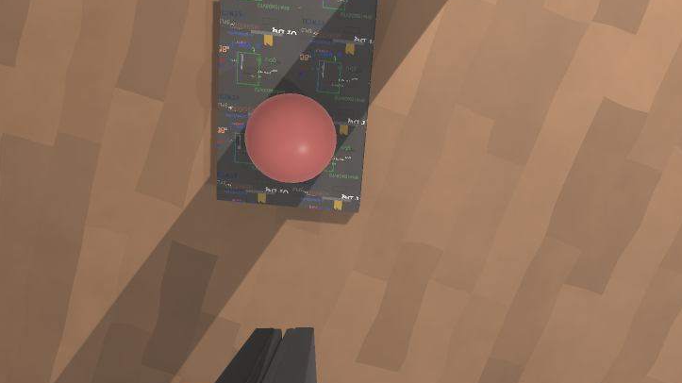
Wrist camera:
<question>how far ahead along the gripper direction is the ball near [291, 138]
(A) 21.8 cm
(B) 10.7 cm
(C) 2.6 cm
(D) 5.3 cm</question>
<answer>A</answer>
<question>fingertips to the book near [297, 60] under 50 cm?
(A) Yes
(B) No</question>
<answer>A</answer>
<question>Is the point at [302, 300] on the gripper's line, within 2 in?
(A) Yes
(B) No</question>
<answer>B</answer>
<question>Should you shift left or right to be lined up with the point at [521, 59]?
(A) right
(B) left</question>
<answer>A</answer>
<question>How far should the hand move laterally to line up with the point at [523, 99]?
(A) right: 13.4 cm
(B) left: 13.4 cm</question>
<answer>A</answer>
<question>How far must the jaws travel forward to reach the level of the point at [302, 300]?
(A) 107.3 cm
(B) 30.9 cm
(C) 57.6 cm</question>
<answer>B</answer>
